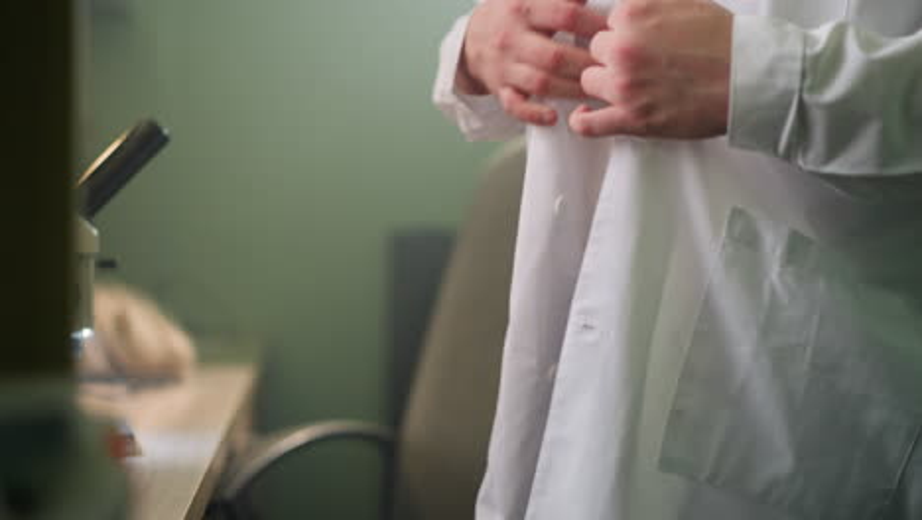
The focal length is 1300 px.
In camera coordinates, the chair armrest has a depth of 1.84 m.
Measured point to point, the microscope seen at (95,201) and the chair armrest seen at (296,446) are 0.70 m apart.
